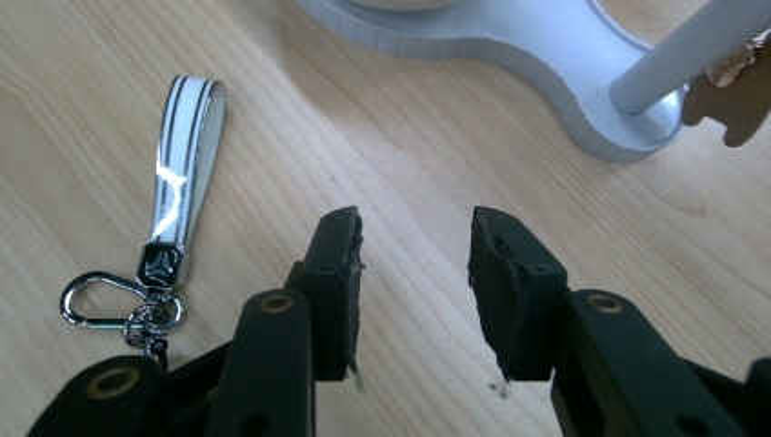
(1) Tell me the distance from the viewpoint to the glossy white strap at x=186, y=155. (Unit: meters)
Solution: Somewhere near 0.157 meters.
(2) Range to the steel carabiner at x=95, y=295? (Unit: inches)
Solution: That's 6.3 inches.
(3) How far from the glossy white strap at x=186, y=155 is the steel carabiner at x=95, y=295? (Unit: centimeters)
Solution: Straight line: 6.8 centimeters.
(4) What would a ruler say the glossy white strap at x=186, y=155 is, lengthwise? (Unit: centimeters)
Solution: About 6.7 centimeters, I think.
